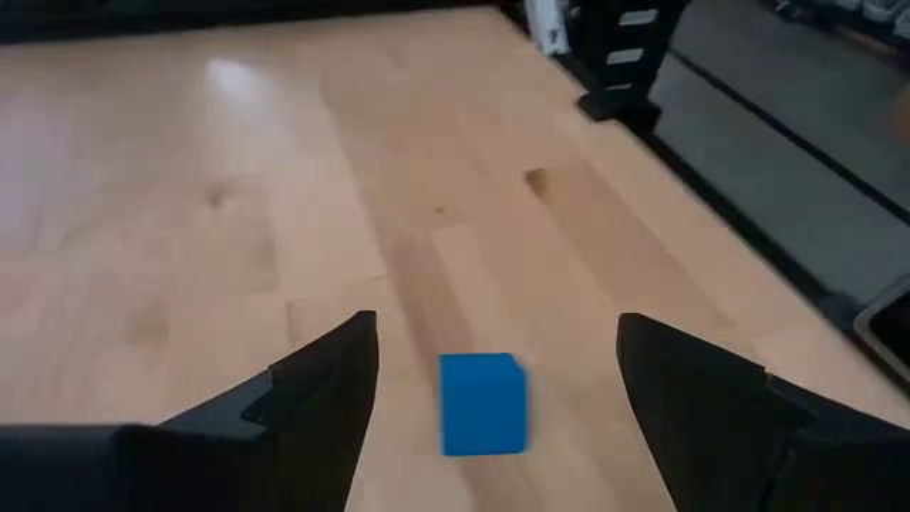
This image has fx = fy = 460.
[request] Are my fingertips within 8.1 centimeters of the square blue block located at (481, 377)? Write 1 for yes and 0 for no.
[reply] 1
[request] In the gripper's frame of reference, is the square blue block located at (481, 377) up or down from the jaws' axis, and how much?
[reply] 4.1 centimeters down
